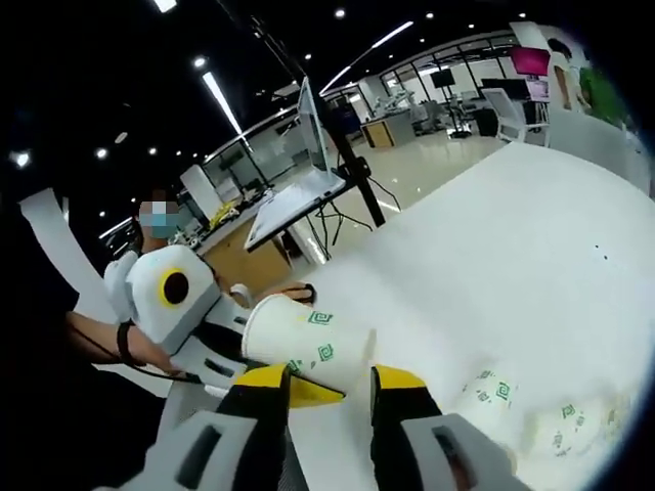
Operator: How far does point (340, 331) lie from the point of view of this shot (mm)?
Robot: 136 millimetres
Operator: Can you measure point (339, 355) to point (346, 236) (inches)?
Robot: 79.0 inches
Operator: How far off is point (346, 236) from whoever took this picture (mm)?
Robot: 2103 millimetres
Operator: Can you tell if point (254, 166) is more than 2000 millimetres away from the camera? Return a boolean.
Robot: True
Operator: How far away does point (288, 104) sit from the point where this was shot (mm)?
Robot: 4405 millimetres
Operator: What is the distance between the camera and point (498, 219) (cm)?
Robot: 34.6 centimetres
